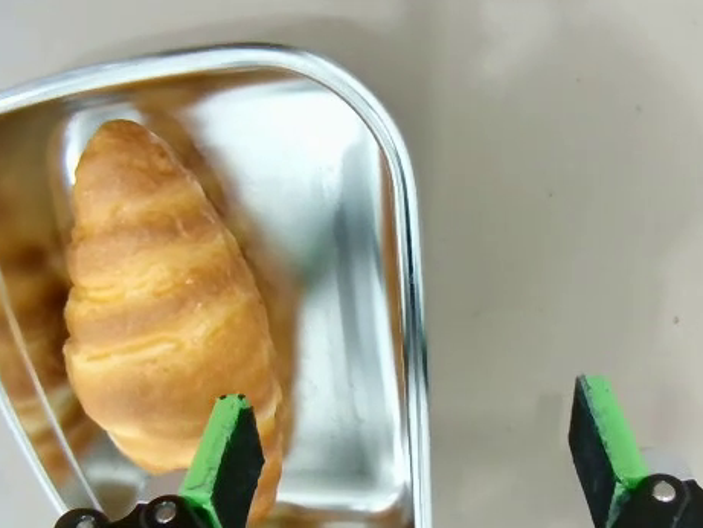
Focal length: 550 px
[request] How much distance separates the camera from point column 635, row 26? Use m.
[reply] 0.127 meters
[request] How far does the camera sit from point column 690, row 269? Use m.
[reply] 0.153 meters
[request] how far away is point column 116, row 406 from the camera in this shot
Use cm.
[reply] 14.8 centimeters
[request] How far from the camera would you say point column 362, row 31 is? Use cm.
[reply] 13.9 centimeters
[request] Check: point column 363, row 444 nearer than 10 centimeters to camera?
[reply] no
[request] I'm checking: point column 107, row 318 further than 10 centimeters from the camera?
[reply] yes
